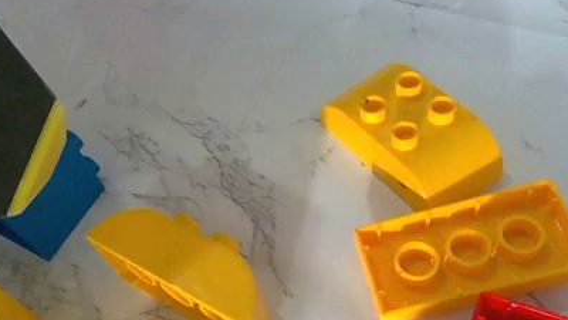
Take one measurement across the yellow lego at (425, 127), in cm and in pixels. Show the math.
Actual size ≈ 3.5 cm
Endpoints: (379, 177), (452, 100)
Apparent size = √((452 − 379)² + (177 − 100)²) = 106 px
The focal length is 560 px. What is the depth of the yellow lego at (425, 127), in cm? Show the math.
Distance from the camera = focal length × actual size ÷ apparent size = 560 × 3.5 ÷ 106 = 18.5 cm
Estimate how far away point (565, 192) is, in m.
0.186
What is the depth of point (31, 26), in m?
0.302
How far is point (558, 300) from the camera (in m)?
0.169
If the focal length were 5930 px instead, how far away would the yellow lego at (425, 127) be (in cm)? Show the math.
Distance from the camera = focal length × actual size ÷ apparent size = 5930 × 3.5 ÷ 106 = 195.8 cm
